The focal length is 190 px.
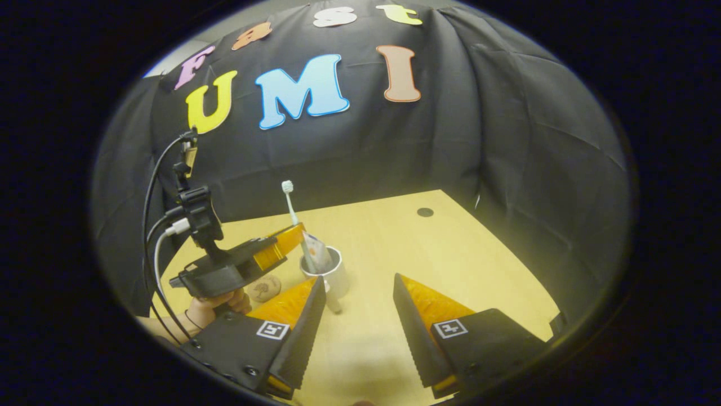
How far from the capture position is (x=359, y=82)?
51.0 cm

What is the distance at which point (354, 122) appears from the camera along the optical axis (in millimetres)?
579

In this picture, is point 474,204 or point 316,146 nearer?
point 316,146

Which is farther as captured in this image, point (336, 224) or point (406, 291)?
point (336, 224)

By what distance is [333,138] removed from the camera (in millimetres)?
597

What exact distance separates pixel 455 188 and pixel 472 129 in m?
0.325

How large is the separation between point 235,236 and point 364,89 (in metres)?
0.760

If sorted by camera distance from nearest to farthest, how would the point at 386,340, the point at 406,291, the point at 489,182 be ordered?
the point at 406,291 < the point at 386,340 < the point at 489,182

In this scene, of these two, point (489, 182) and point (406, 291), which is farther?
point (489, 182)

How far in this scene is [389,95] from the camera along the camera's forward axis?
1.785 ft

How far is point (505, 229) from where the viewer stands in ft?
1.816

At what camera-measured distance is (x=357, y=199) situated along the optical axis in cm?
71.5

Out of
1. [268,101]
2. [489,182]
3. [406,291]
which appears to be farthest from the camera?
[489,182]

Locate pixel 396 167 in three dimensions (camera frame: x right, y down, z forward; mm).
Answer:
(138, -178, 681)

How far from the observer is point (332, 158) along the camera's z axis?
2.062 feet

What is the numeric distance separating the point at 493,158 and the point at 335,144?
64.9 cm

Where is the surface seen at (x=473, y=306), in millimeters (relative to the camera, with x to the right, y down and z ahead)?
(211, 211, 243)

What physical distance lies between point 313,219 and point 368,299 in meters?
0.385

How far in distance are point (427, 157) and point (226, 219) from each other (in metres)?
0.953

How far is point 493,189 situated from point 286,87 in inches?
37.57

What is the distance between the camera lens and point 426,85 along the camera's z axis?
53.6 cm

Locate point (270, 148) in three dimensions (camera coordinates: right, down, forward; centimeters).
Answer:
(-34.1, -25.2, 58.1)

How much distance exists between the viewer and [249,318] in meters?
0.066
